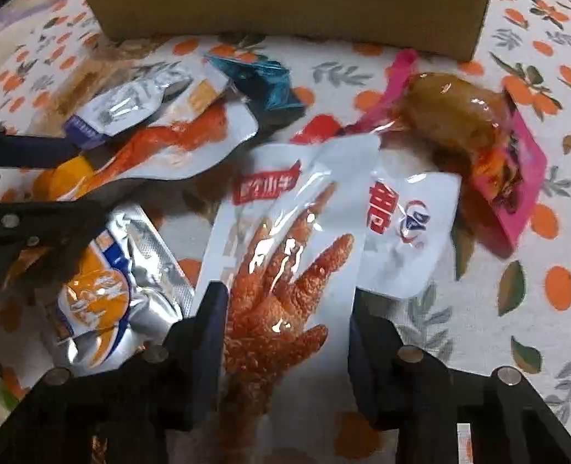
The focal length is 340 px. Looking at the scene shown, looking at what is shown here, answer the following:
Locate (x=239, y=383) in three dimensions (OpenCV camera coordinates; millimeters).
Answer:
(-16, 53, 109)

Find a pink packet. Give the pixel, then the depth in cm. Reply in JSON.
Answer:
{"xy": [498, 158], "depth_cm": 12.2}

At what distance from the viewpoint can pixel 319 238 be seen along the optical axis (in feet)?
0.38

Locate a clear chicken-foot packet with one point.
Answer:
[289, 274]

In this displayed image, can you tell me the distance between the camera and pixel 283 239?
4.76 inches

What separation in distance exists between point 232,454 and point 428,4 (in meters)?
0.24

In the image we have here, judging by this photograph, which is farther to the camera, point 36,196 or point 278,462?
point 36,196

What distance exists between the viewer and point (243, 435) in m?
0.10

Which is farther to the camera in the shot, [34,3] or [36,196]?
[34,3]

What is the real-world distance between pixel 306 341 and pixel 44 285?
141 millimetres

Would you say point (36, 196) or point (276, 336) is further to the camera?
point (36, 196)

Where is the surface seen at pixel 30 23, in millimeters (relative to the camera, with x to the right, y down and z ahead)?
(-377, -295, 318)

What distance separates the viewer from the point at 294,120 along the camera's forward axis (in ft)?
0.57

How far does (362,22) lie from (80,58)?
0.838 ft

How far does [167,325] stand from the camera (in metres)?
0.14

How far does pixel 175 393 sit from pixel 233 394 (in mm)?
42

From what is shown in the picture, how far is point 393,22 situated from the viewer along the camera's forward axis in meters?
0.17

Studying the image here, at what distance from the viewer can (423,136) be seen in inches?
5.76

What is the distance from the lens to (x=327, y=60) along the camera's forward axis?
194 mm
